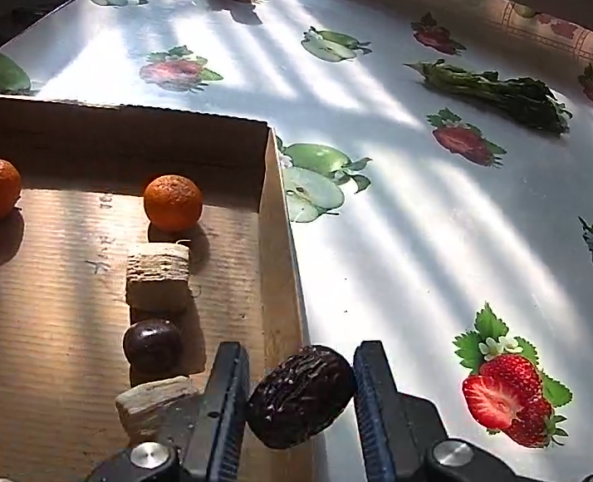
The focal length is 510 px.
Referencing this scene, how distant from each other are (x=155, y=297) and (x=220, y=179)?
11.8 cm

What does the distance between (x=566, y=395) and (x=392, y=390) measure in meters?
0.22

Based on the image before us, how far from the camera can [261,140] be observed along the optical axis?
0.33m

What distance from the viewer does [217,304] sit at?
0.851 feet

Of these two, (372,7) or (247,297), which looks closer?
(247,297)

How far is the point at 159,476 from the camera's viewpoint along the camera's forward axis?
74mm

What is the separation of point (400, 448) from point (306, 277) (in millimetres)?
209

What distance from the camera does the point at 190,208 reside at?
0.911 feet

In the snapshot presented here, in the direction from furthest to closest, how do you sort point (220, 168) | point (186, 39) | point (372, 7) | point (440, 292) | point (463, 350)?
1. point (372, 7)
2. point (186, 39)
3. point (220, 168)
4. point (440, 292)
5. point (463, 350)

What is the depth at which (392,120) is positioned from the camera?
0.44 metres

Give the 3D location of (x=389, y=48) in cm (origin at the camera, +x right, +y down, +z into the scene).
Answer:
(10.9, -22.6, 56.5)

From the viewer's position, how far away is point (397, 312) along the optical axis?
11.12 inches

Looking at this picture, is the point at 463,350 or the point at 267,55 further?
the point at 267,55

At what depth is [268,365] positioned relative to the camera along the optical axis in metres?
0.24

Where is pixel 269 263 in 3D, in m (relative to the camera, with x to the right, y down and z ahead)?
(-0.014, 0.012, 0.271)

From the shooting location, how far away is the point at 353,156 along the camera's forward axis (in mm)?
383

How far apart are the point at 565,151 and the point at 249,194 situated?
0.35m
